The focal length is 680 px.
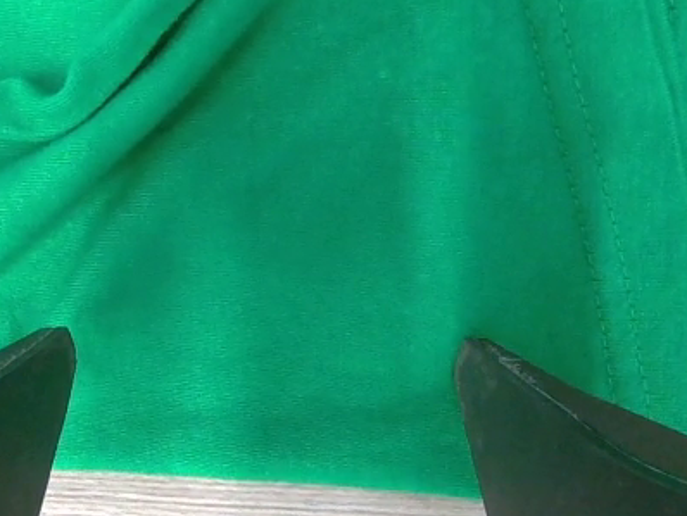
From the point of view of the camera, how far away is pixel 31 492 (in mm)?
121

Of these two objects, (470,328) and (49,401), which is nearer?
(49,401)

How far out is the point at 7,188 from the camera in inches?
6.11

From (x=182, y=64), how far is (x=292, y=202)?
0.039 meters

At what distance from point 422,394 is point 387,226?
3.9 centimetres

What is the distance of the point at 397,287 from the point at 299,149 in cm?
3.7

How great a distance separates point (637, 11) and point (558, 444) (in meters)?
0.086

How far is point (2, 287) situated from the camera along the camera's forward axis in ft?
0.541

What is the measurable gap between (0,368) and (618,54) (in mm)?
131

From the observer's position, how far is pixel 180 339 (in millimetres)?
161

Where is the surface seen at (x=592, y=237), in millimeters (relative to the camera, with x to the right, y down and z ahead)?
(51, -4, 145)

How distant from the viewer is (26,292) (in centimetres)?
16.5

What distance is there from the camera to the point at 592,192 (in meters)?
0.144

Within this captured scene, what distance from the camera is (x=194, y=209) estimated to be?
15.6cm

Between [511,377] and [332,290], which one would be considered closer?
[511,377]

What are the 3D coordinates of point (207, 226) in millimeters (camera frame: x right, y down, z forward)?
(-32, -7, 156)

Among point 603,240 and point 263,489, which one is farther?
point 263,489

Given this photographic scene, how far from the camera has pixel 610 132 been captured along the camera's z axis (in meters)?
0.141

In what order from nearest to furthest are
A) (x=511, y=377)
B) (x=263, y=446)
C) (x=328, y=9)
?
1. (x=511, y=377)
2. (x=328, y=9)
3. (x=263, y=446)

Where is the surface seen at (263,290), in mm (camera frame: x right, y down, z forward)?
(-19, 8, 156)

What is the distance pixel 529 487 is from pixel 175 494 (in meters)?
0.100

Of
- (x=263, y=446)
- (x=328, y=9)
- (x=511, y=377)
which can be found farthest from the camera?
(x=263, y=446)

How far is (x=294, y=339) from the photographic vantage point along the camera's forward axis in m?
0.157
